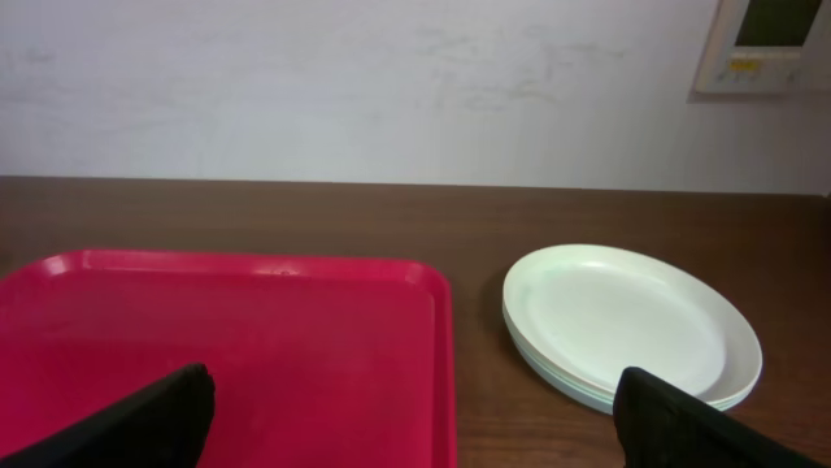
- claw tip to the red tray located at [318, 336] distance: 26 cm
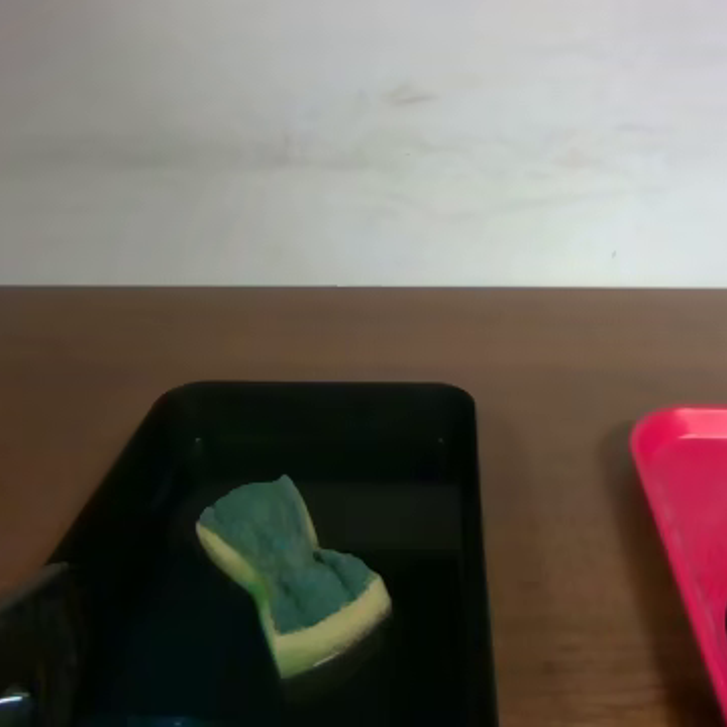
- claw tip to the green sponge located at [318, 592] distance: 19 cm
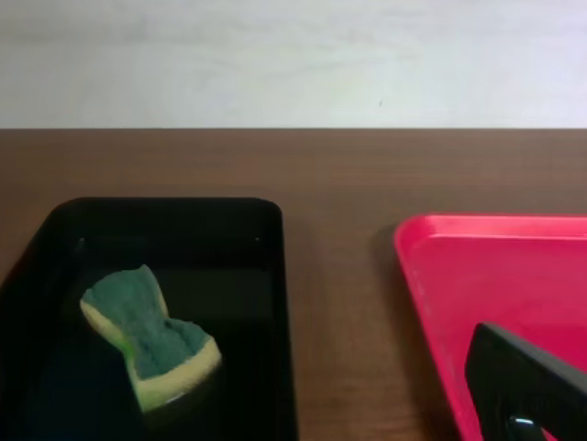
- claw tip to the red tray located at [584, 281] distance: 37 cm
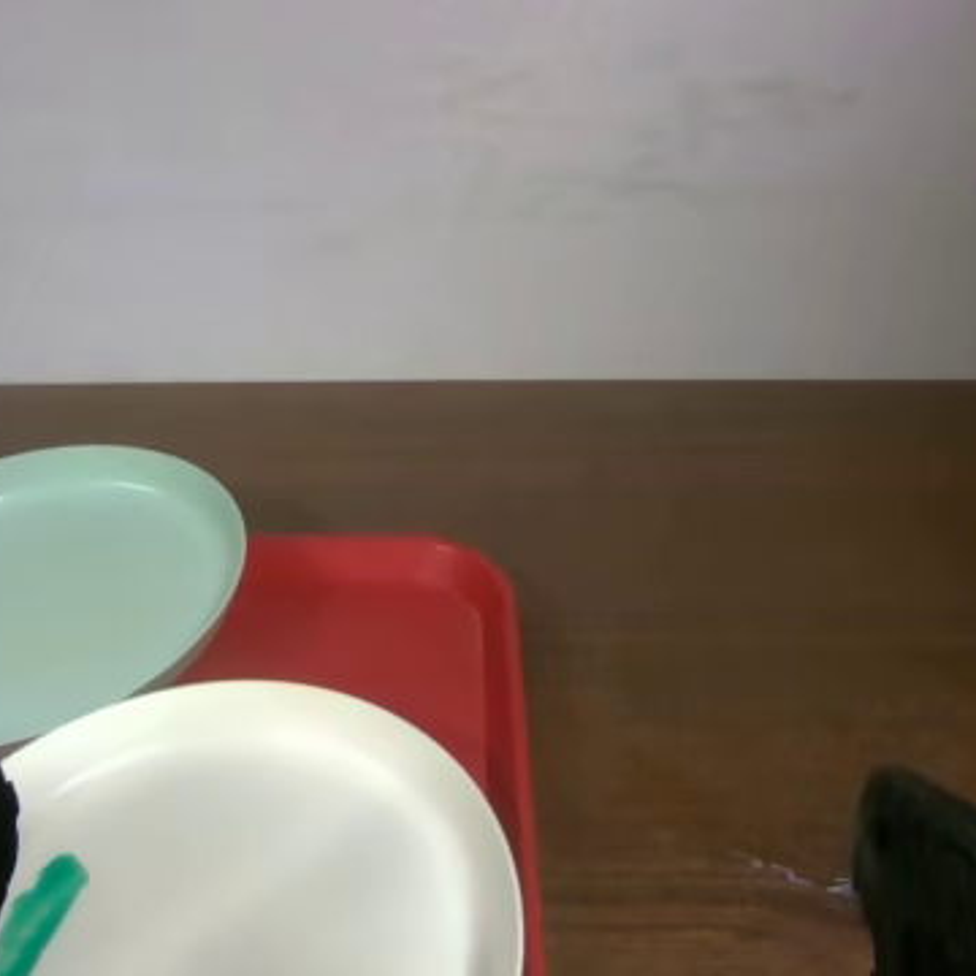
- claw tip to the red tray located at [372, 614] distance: 30 cm
